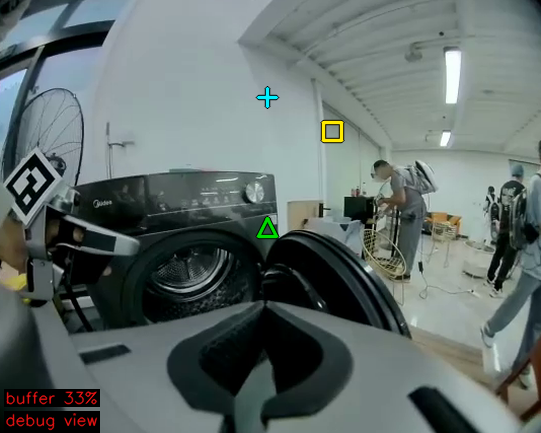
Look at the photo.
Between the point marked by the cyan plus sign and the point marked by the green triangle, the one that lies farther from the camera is the point marked by the cyan plus sign.
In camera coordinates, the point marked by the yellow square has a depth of 236 centimeters.
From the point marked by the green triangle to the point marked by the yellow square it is 261 centimeters.
